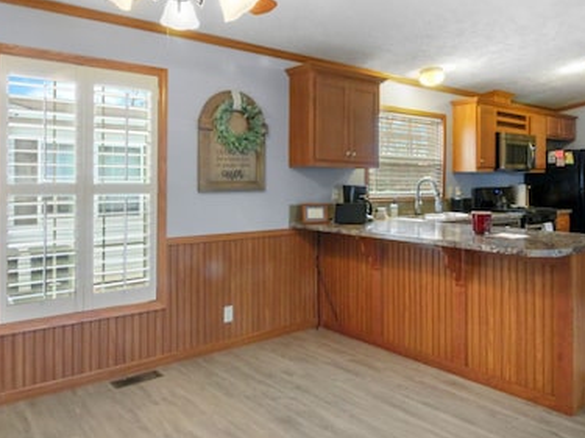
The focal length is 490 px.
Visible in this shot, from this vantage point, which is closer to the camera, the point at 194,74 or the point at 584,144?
the point at 194,74

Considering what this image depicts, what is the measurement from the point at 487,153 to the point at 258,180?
3.00 metres

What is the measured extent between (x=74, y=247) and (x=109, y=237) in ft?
0.74

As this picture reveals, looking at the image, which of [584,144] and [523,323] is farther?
[584,144]

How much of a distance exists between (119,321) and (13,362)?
2.06 feet

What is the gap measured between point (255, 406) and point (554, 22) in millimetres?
3613

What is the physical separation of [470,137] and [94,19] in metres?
4.07

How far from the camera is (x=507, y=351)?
9.59 ft

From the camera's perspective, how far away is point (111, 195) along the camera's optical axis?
3.36m

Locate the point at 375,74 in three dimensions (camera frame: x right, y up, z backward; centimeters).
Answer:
(84, 147, -483)

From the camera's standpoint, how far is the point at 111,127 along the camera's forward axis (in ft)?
11.0

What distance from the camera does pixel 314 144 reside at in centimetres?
403

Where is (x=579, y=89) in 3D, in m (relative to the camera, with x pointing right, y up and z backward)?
(3.70, 1.67, -5.95)

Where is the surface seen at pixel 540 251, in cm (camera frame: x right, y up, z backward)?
(128, -17, -243)

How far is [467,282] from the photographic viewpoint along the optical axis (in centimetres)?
313

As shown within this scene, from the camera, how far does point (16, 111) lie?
9.88 feet

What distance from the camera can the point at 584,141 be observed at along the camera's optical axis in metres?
6.88

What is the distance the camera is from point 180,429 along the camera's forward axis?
8.87 feet

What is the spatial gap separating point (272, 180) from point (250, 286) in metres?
0.90

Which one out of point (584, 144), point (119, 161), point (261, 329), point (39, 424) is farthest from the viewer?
point (584, 144)

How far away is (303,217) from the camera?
4269 mm

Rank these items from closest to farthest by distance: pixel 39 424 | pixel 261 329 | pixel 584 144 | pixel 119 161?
1. pixel 39 424
2. pixel 119 161
3. pixel 261 329
4. pixel 584 144

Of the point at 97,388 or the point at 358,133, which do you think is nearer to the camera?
the point at 97,388
